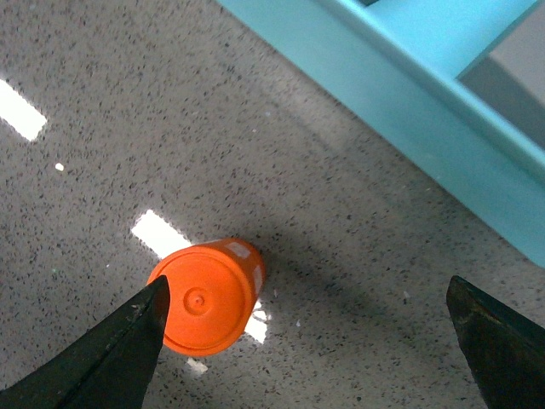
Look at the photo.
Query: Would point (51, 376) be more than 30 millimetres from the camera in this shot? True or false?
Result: True
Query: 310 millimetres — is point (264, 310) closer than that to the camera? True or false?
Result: True
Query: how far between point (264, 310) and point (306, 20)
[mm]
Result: ~165 millimetres
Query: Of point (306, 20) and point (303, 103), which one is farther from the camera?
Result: Point (303, 103)
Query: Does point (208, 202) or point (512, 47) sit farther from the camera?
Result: Point (208, 202)
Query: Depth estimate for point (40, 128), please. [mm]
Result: ~229 millimetres
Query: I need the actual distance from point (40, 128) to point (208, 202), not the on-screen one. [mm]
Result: ~127 millimetres
